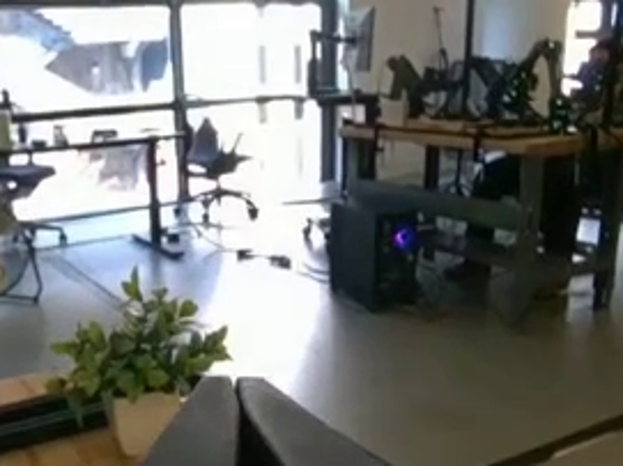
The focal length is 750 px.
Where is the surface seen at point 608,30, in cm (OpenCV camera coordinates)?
(136.2, -94.0, 387.4)

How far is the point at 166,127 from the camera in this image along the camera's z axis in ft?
16.736

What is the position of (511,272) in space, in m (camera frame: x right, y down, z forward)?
(0.879, 0.183, 3.568)

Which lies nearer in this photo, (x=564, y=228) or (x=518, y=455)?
(x=518, y=455)

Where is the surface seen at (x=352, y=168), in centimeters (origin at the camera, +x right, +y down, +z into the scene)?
(20.9, -35.1, 428.7)

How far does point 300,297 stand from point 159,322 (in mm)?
3324

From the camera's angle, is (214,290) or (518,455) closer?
(518,455)

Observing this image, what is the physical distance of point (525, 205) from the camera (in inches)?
135.23

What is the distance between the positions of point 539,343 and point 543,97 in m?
1.194

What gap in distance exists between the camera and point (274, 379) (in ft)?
9.788

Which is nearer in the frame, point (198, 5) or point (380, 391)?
point (380, 391)

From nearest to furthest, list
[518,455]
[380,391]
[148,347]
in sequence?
[148,347]
[518,455]
[380,391]

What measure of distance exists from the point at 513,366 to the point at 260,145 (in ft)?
9.216

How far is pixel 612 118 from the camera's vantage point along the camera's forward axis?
12.302ft

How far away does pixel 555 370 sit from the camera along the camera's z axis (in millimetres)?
3121

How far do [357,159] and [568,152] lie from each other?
1212mm

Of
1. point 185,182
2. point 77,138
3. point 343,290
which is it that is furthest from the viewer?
point 185,182

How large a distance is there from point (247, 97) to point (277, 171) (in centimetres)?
57.6

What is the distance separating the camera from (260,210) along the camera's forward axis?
543.7 cm

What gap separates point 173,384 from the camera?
2.249 ft

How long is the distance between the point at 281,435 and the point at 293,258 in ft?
14.942

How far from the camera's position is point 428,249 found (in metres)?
3.976

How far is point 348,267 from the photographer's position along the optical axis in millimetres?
3942
